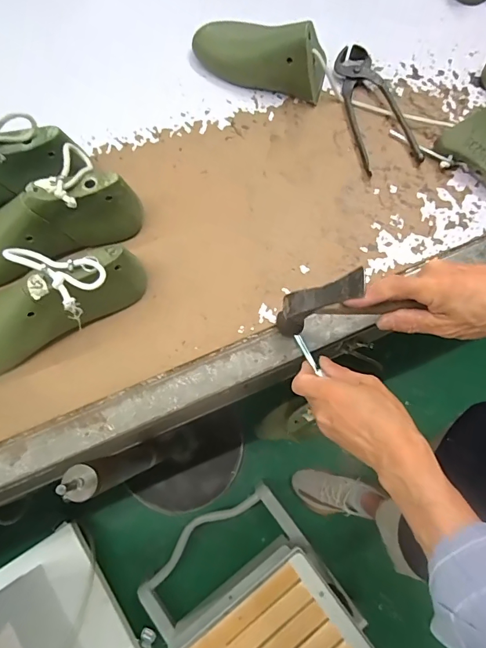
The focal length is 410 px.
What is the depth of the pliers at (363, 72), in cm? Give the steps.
Edge pixels: (334, 63), (371, 174)
Physical size parallel to the image plane ≈ 14.2 cm
Apparent size = √((371 − 334)² + (174 − 63)²) = 117 px
Distance = focal length × physical size ÷ apparent size = 410 × 14.2 ÷ 117 = 49.8 cm
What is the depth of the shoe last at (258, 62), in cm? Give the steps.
Edge pixels: (192, 39), (323, 71)
Physical size parallel to the image plane ≈ 16.2 cm
Apparent size = √((323 − 192)² + (71 − 39)²) = 135 px
Distance = focal length × physical size ÷ apparent size = 410 × 16.2 ÷ 135 = 49.2 cm
